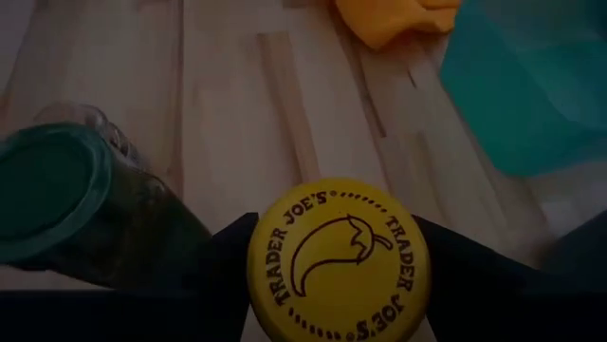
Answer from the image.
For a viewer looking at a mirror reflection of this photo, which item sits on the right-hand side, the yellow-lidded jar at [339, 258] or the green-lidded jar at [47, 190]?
the green-lidded jar
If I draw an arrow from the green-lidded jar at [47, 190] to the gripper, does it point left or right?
right
